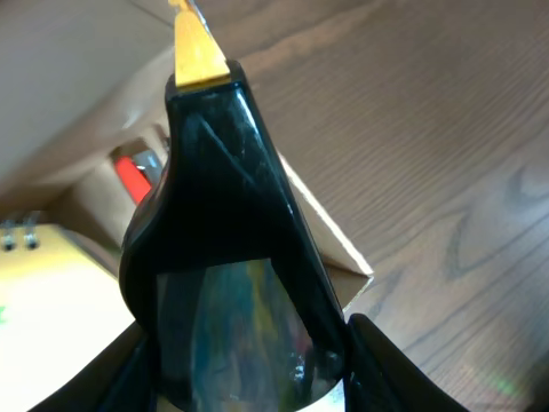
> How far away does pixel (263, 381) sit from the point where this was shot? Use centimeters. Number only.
8.0
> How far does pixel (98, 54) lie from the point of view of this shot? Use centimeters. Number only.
15.1
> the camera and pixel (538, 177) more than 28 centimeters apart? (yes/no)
Yes.
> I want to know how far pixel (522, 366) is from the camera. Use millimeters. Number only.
358
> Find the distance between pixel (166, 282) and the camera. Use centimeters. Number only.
7.0
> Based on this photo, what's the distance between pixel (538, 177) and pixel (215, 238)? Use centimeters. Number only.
39.5
